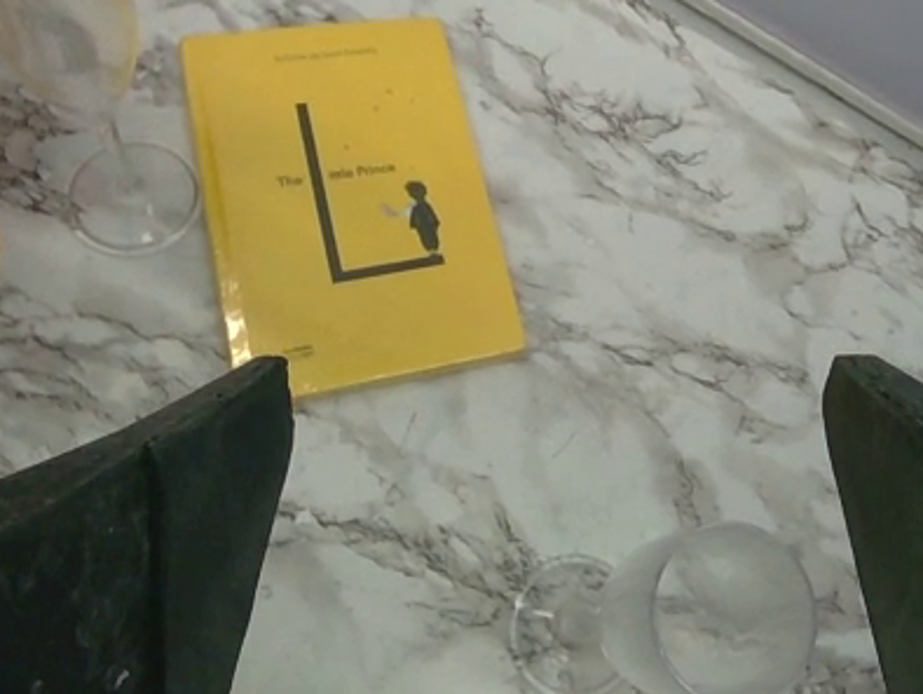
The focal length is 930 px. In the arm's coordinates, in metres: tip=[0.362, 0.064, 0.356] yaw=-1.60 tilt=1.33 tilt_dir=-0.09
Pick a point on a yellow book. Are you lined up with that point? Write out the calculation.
Yellow book: at (350, 212)
Spot straight below the gripper: (398, 585)
Gap right in the picture ≈ -0.042 m
Gap up in the picture ≈ 0.189 m
Picture right, in the arm's axes = (cos(yaw), sin(yaw)) = (cos(-1.60), sin(-1.60)) = (-0.029, -1.000)
Picture up, in the arm's axes = (-sin(yaw), cos(yaw)) = (1.000, -0.029)
Move = gap right × picture right + gap up × picture up = -0.042 × (-0.029, -1.000) + 0.189 × (1.000, -0.029) = (0.190, 0.037) m
New position = tip + move = (0.362, 0.064) + (0.190, 0.037) = (0.552, 0.101) m
Length of the move = √(0.190² + 0.037²) = 0.194 m
Lined up (within 0.02 m)? 0.194 ≥ 0.02, so no
